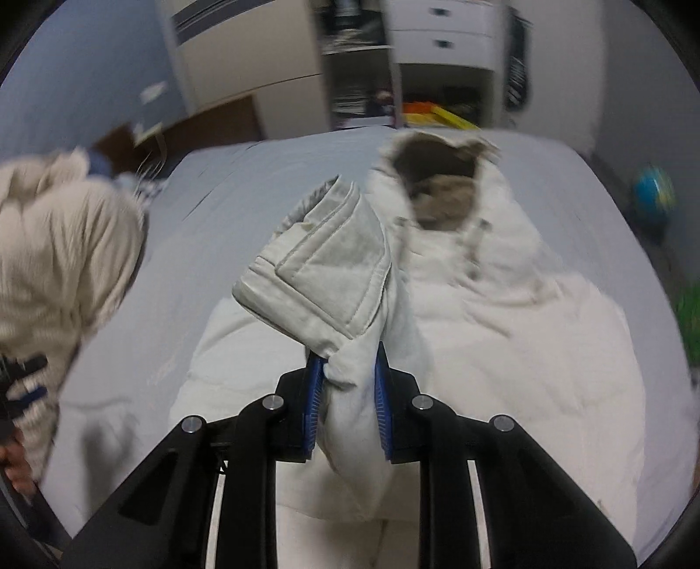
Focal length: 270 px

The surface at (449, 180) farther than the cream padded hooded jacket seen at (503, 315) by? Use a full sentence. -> The depth gap between the cream padded hooded jacket seen at (503, 315) and the farther surface at (449, 180) is 9.6 cm.
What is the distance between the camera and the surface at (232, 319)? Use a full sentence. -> The camera is separated from the surface at (232, 319) by 32.0 cm.
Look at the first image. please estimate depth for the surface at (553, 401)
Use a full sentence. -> The surface at (553, 401) lies at roughly 19.7 cm from the camera.
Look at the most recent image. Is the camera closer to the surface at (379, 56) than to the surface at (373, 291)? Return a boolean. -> false
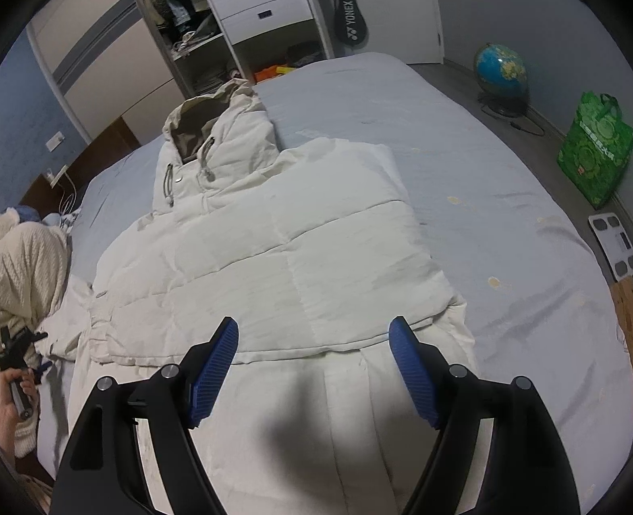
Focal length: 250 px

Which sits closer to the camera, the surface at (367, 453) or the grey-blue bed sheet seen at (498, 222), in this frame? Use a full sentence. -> Between the surface at (367, 453) and the grey-blue bed sheet seen at (498, 222), the one closer to the camera is the surface at (367, 453).
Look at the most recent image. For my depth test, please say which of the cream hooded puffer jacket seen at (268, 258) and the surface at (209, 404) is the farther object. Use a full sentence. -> When the cream hooded puffer jacket seen at (268, 258) and the surface at (209, 404) are compared by camera distance, the farther is the cream hooded puffer jacket seen at (268, 258).
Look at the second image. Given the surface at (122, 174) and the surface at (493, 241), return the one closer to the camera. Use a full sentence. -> Looking at the surface at (122, 174) and the surface at (493, 241), the camera sits closer to the surface at (493, 241).
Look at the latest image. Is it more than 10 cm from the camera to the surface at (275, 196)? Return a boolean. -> true
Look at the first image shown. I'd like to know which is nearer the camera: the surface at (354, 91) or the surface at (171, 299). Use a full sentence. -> From the camera's viewpoint, the closer of the surface at (354, 91) and the surface at (171, 299) is the surface at (171, 299).
